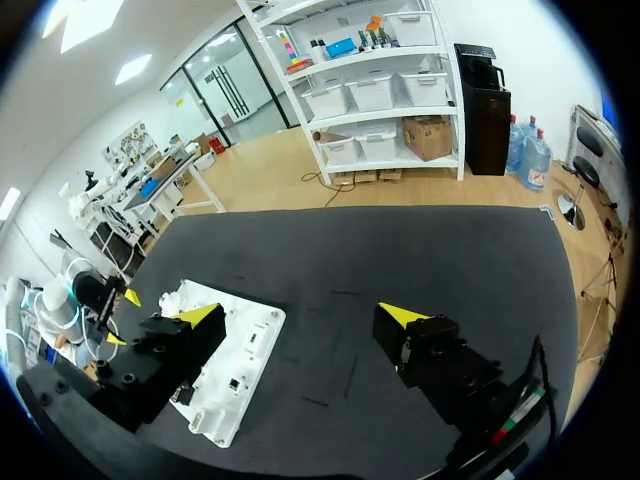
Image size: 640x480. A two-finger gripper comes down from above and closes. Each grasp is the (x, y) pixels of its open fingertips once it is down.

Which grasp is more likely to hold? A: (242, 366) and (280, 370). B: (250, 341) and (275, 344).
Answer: B

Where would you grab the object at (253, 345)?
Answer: [[246, 340], [282, 340]]

